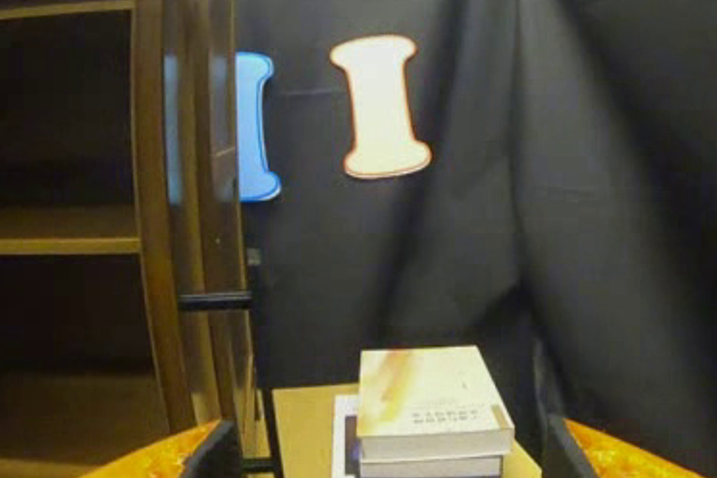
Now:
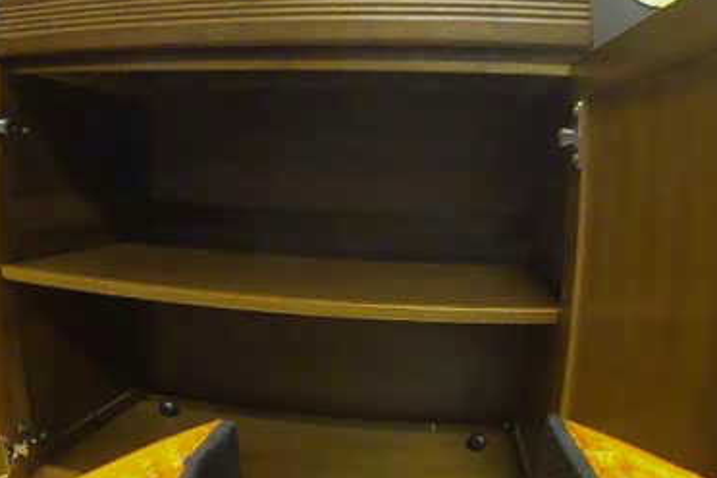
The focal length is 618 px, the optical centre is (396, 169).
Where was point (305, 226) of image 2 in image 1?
[19, 183]
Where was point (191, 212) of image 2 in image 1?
out of view
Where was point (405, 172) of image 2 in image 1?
[104, 122]
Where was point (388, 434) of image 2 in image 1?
[120, 384]
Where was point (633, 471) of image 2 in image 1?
on the gripper
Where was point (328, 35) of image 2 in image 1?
out of view
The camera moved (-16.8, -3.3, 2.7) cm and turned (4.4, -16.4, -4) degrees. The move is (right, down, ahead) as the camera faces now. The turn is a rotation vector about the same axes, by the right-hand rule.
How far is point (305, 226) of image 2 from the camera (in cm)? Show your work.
In image 1: (19, 183)
Lens distortion: too large to triangulate
Depth ≈ 82.8 cm
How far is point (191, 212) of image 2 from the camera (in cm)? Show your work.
In image 1: out of view, so can't triangulate
Depth ≈ 83.0 cm
